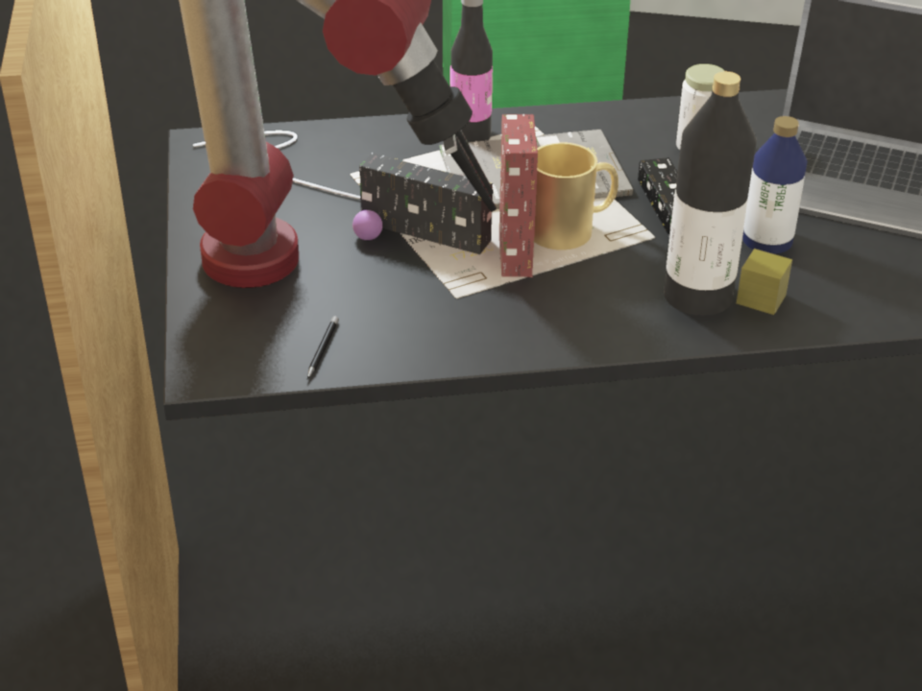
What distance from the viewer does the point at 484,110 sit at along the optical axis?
2.153 m

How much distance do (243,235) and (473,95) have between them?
453mm

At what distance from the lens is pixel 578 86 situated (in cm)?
340.5

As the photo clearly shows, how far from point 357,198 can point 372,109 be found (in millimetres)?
2043

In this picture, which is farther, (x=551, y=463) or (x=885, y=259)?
(x=551, y=463)

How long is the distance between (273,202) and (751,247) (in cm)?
63.6

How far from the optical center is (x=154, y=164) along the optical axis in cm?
383.0

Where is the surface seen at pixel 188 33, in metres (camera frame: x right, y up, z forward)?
(-0.317, 0.363, 1.727)

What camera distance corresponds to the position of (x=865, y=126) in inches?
85.74

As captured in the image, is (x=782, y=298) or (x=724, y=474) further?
(x=724, y=474)

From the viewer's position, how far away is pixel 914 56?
83.14 inches

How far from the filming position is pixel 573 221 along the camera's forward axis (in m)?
1.949

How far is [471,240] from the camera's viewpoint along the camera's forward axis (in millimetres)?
1956

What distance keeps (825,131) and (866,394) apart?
1.073m

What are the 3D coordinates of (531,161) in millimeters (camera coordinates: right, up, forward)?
(86, 225, 1817)

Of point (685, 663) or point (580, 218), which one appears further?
point (685, 663)

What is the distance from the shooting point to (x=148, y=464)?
2348mm
